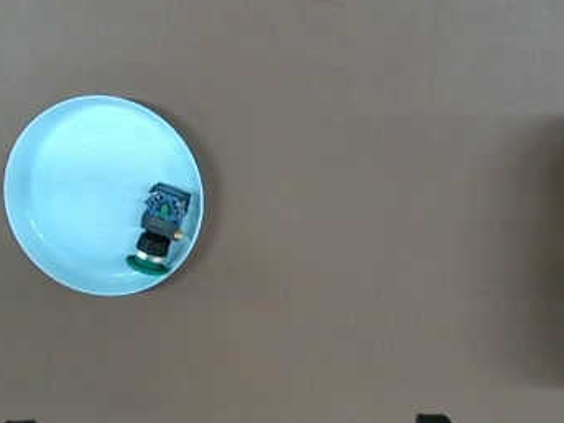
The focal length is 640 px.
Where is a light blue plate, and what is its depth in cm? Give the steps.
Position in the image: (86, 163)
Edges: (31, 123), (175, 267)
Size in the image = √((175 − 31)² + (267 − 123)²) = 204 px
Physical size ≈ 18.4 cm
Distance from the camera = focal length × physical size ÷ size in the image = 640 × 18.4 ÷ 204 = 57.7 cm
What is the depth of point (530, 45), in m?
0.541
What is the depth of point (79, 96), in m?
0.581
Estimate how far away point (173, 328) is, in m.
0.614
